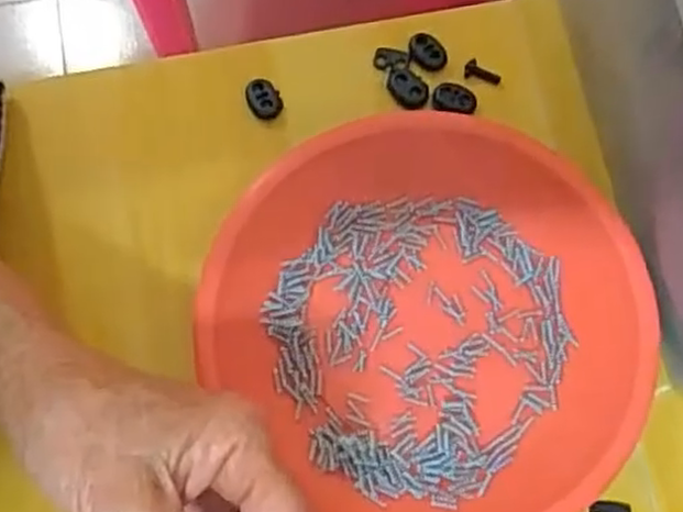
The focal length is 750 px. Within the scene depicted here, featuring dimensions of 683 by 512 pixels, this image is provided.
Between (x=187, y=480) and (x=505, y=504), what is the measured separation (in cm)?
13.6

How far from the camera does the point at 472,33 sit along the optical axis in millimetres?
386

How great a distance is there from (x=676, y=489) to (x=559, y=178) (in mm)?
155

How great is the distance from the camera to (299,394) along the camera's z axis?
0.34m

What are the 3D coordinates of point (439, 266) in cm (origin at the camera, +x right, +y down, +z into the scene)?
(4.6, 0.5, 35.5)

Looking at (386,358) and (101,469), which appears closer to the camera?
(101,469)

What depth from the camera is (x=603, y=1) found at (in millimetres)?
372

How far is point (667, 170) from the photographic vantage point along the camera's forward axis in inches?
12.72

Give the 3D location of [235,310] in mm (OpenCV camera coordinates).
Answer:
(-47, 24, 335)

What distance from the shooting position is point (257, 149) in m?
0.38

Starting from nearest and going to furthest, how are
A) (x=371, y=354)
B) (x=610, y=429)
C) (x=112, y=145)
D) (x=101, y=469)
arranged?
(x=101, y=469) < (x=610, y=429) < (x=371, y=354) < (x=112, y=145)

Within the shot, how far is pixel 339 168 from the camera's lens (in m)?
0.35

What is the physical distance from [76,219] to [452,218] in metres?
0.18

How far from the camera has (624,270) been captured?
0.33 metres

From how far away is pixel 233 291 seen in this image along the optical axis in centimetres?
33.5

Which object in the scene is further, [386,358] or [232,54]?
[232,54]

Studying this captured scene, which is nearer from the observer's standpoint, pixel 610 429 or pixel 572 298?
pixel 610 429

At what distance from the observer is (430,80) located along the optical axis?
379 mm

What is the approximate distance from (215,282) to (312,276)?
1.92 inches

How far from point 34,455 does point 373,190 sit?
189 millimetres

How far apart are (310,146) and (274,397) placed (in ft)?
0.38

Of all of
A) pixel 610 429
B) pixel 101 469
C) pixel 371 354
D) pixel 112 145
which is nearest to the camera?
pixel 101 469

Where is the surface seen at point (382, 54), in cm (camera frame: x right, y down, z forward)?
(2.1, -10.2, 38.5)
